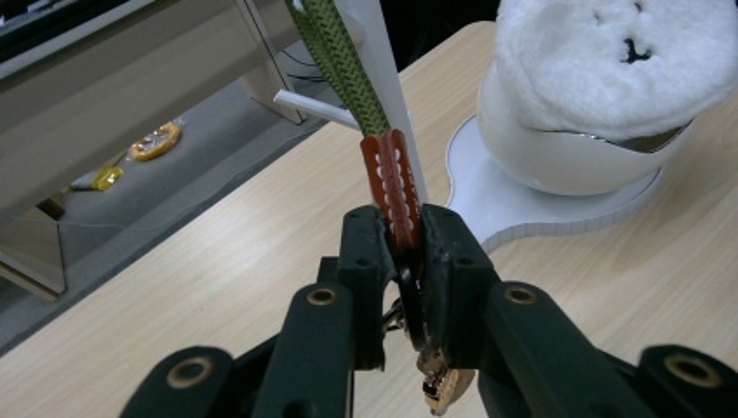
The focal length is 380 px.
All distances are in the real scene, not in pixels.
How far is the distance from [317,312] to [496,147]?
0.226 meters

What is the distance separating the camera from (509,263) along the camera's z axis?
271 mm

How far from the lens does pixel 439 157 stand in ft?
1.185

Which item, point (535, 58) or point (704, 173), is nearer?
point (535, 58)

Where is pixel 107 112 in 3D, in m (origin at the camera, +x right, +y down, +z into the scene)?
(-0.716, -0.265, 1.023)

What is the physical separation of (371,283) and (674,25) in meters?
0.256

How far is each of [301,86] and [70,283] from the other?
1308mm

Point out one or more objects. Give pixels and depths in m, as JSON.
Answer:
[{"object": "fluffy bear-face cover", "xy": [611, 72], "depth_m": 0.210}]

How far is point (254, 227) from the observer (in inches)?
14.47

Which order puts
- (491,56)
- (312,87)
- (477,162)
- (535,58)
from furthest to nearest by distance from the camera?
(312,87), (491,56), (477,162), (535,58)

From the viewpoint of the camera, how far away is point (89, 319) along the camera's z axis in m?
0.345

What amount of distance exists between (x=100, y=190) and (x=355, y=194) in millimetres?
2014

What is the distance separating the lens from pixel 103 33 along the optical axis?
3.099 feet

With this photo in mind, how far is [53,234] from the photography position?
5.523 feet

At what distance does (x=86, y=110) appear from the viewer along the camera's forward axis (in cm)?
99.5

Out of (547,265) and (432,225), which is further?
(547,265)

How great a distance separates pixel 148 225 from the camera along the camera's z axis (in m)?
1.569

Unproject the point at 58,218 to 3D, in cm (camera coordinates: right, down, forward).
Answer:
(-149.7, 4.5, 180.3)
